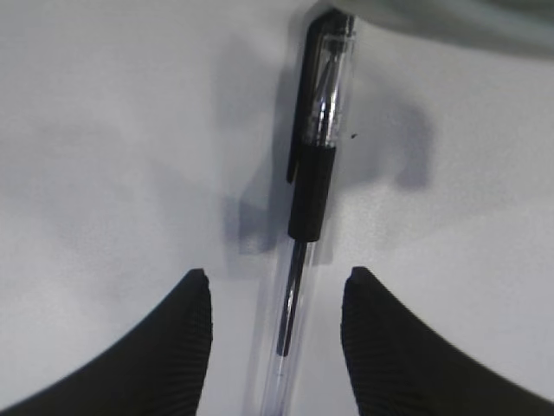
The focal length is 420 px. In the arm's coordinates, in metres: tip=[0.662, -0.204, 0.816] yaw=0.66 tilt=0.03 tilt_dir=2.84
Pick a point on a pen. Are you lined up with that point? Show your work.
Pen: at (311, 199)
Going straight down, the gripper lands at: (274, 243)
Gap right in the picture ≈ 0.011 m
Gap up in the picture ≈ 0.016 m
Picture right, in the arm's axes = (cos(yaw), sin(yaw)) = (cos(0.66), sin(0.66)) = (0.790, 0.613)
Picture up, in the arm's axes = (-sin(yaw), cos(yaw)) = (-0.613, 0.790)
Move = gap right · picture right + gap up · picture up = 0.011 · (0.790, 0.613) + 0.016 · (-0.613, 0.790) = (-0.001, 0.019) m
New position = tip + move = (0.662, -0.204) + (-0.001, 0.019) = (0.661, -0.185) m
Distance to move = √((-0.001)² + 0.019²) = 0.019 m
Lined up (within 0.02 m)? 0.019 < 0.02, so yes
